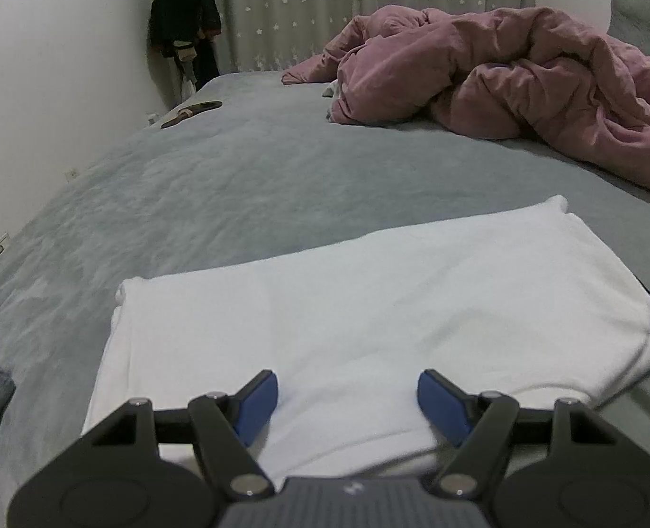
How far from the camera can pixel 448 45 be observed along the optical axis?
1.363 feet

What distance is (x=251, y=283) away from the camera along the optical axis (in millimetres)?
217

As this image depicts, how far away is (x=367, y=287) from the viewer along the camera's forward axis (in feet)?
0.665

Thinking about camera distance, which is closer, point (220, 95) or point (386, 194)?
point (386, 194)

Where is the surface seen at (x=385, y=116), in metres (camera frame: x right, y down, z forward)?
(0.092, -0.238, 0.526)

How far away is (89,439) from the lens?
63mm

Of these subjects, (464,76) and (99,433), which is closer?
(99,433)

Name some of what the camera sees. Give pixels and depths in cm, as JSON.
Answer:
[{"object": "crumpled pink duvet", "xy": [535, 80], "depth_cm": 35.8}, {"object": "grey bedcover", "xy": [251, 184], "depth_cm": 38.1}, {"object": "white garment", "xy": [346, 303], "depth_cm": 19.6}]

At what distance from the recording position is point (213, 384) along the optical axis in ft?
0.510

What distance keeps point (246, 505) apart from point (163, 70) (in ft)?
8.906

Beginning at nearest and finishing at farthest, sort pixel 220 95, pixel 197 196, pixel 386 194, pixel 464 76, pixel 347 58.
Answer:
pixel 386 194
pixel 197 196
pixel 464 76
pixel 347 58
pixel 220 95

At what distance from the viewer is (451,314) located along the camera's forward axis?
179 millimetres

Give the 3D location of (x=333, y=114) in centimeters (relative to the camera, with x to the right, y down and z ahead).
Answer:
(1.0, -25.7, 56.9)

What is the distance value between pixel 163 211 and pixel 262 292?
215 mm

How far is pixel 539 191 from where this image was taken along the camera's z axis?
0.316m

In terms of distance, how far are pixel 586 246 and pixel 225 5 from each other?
256.9 cm

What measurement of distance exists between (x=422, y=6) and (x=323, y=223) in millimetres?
2463

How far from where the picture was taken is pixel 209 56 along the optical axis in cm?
205.2
